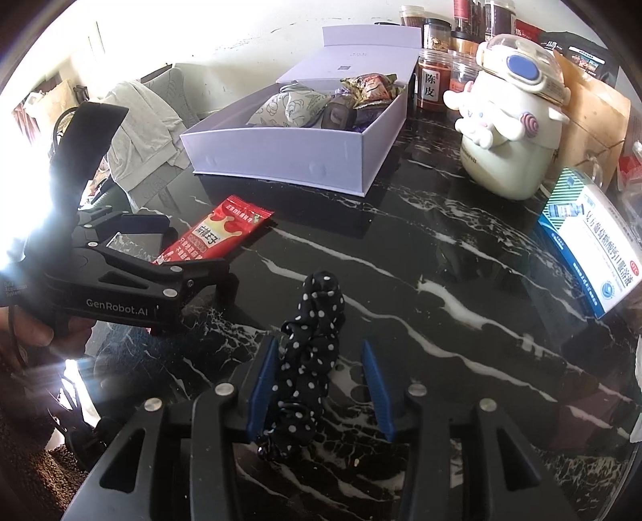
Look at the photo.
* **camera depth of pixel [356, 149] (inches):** 6.6
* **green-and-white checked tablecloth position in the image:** Can't see any green-and-white checked tablecloth
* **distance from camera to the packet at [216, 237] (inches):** 7.1
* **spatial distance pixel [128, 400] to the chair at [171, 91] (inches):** 41.1
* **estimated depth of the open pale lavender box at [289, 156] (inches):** 7.9
